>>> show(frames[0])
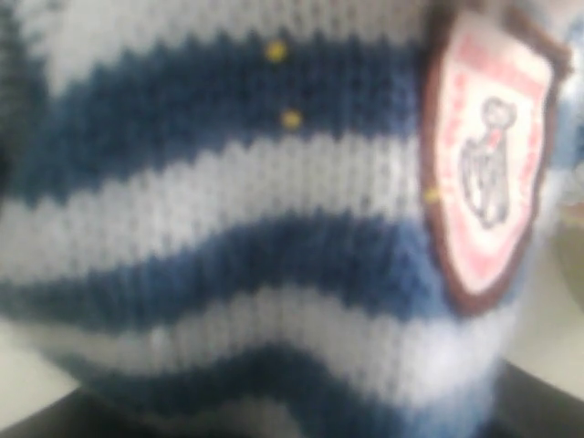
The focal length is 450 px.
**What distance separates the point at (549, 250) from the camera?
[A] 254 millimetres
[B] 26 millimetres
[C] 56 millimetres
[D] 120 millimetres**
[A] 254 millimetres

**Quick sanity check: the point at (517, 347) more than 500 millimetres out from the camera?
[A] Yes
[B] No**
[B] No

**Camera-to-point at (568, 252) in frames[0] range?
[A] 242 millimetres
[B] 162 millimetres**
[A] 242 millimetres

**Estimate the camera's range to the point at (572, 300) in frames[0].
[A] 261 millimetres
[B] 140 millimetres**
[A] 261 millimetres

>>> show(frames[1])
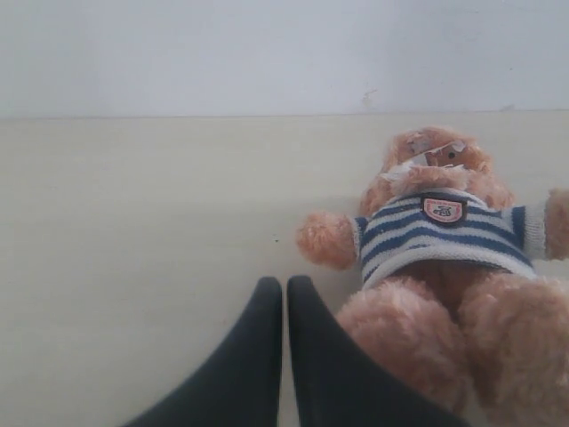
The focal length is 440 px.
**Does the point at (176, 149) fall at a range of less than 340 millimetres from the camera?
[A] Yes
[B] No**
[B] No

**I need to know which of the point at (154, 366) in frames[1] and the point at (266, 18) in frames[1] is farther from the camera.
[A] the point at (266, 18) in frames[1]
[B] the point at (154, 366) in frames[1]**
[A] the point at (266, 18) in frames[1]

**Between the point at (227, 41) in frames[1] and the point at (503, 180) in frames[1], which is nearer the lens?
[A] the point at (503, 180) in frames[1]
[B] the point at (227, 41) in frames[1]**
[A] the point at (503, 180) in frames[1]

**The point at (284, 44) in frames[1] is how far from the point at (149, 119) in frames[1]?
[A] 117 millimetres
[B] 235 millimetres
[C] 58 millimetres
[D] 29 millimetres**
[B] 235 millimetres

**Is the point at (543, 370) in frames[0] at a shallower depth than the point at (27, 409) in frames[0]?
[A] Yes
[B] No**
[B] No

